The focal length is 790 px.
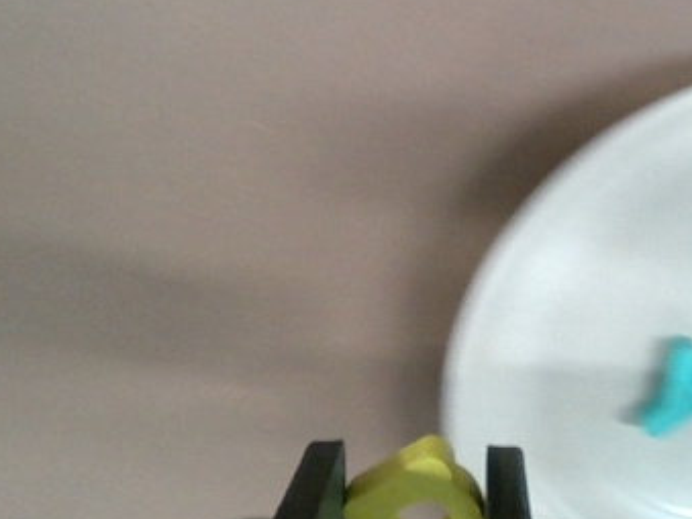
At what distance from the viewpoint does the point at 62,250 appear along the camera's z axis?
0.802ft

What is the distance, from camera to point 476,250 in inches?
9.18

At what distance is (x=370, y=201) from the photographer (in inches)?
9.08

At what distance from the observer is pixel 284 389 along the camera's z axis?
25.6 cm

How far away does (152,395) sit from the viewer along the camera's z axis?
0.261 m

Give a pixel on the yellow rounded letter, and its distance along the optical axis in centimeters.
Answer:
[417, 511], 16.0 centimeters

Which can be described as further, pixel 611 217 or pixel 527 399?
pixel 527 399

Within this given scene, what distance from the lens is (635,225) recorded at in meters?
0.220

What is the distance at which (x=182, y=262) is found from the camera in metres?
0.243

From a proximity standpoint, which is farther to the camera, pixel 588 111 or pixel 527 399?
pixel 527 399

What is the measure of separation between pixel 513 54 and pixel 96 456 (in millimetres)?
181

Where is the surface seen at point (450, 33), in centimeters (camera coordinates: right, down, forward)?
(2.8, -6.2, 21.1)

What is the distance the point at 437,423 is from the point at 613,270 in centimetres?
7.6

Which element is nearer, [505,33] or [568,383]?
[505,33]

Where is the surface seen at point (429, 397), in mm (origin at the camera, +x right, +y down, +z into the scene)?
(27, 44, 253)

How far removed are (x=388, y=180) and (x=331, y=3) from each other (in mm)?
52

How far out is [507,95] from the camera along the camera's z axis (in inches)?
8.48

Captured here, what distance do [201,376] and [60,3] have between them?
11.5 centimetres
